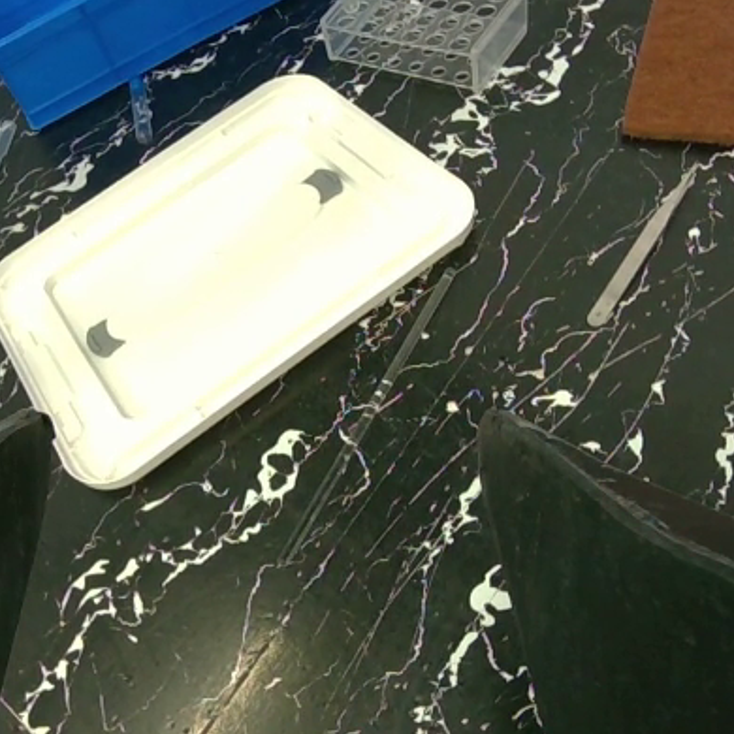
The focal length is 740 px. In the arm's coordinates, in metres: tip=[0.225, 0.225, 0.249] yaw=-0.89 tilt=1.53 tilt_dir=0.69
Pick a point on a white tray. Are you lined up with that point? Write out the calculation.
White tray: at (215, 266)
Spot straight below the gripper: (420, 689)
Gap right in the image ≈ -0.102 m
Gap up in the image ≈ 0.264 m
Image right, in the arm's axes = (cos(yaw), sin(yaw)) = (cos(-0.89), sin(-0.89)) = (0.629, -0.777)
Image up, in the arm's axes = (-sin(yaw), cos(yaw)) = (0.777, 0.629)
Move = gap right × image right + gap up × image up = -0.102 × (0.629, -0.777) + 0.264 × (0.777, 0.629) = (0.141, 0.245) m
New position = tip + move = (0.225, 0.225) + (0.141, 0.245) = (0.366, 0.470) m
Distance to move = √(0.141² + 0.245²) = 0.283 m
Lined up (within 0.02 m)? 0.283 ≥ 0.02, so no
